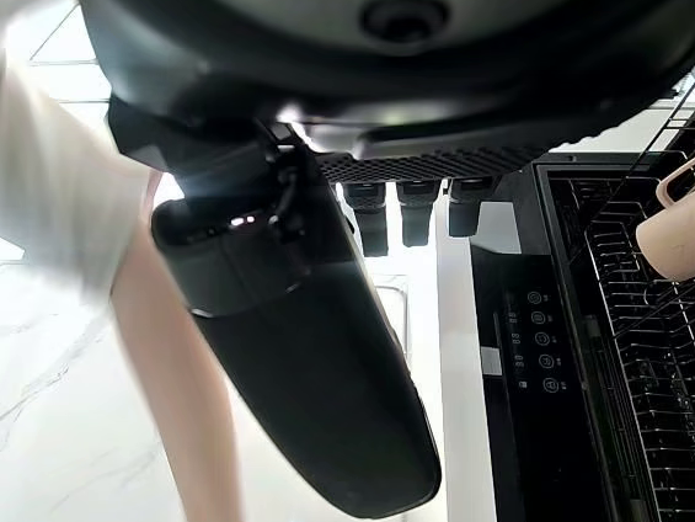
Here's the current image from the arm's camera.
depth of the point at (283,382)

I'd estimate 7.6 cm.

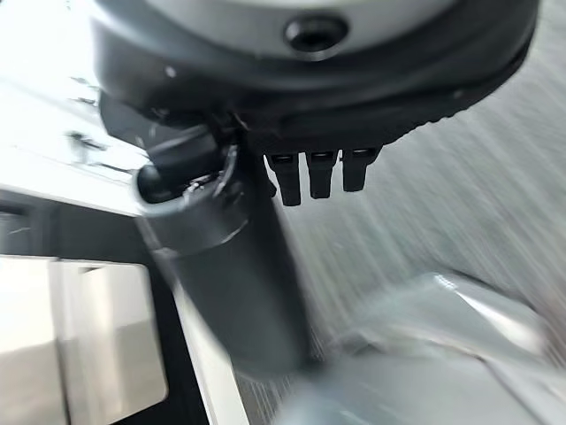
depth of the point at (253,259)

I'd estimate 7.8 cm.

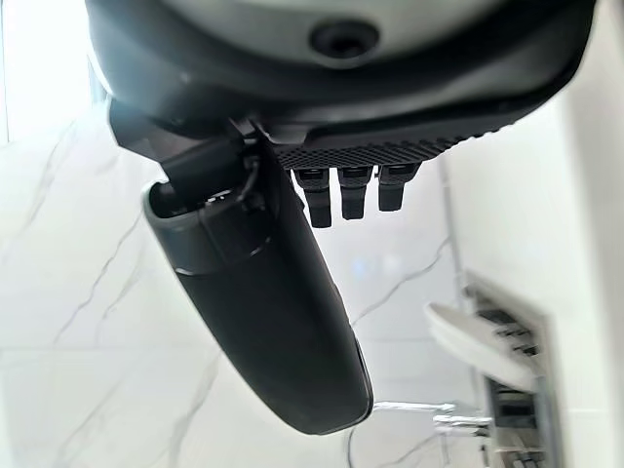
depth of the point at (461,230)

I'd estimate 56.9 cm.

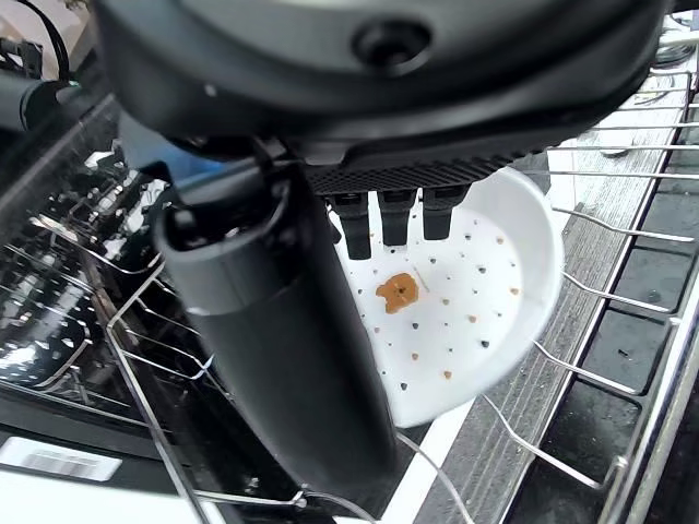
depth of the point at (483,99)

I'd estimate 4.8 cm.

